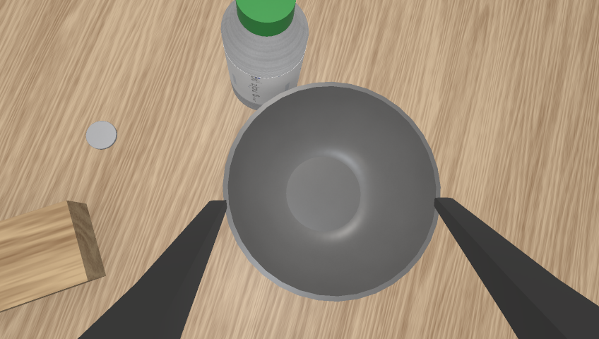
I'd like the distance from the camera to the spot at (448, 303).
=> 27.0cm
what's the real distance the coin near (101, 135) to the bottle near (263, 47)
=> 14.3cm
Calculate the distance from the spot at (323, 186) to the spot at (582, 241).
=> 20.5cm
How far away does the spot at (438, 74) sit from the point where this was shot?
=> 30.0cm
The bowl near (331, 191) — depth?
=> 27.1cm
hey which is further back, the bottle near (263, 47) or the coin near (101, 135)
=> the coin
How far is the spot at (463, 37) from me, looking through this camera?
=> 30.8cm
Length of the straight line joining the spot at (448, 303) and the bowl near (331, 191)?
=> 11.7cm
